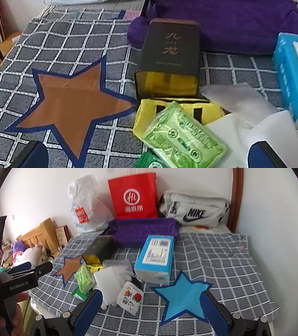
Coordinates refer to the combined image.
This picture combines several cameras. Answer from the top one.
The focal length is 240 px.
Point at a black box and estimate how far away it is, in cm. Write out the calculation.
Pixel: (170, 57)
Edge pixels: (138, 62), (200, 62)
Size in the image = 200 - 138 = 62 px
Actual size ~ 7.8 cm
Distance from the camera = focal length * actual size / size in the image = 240 * 7.8 / 62 = 30.2 cm
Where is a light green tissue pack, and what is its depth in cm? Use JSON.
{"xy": [185, 147], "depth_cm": 22.2}
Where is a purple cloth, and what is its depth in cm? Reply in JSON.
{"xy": [223, 15], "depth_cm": 48.0}
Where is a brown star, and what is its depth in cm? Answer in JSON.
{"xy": [73, 100], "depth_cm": 32.9}
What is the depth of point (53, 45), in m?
0.43
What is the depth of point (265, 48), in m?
0.37
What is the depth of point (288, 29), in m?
0.43
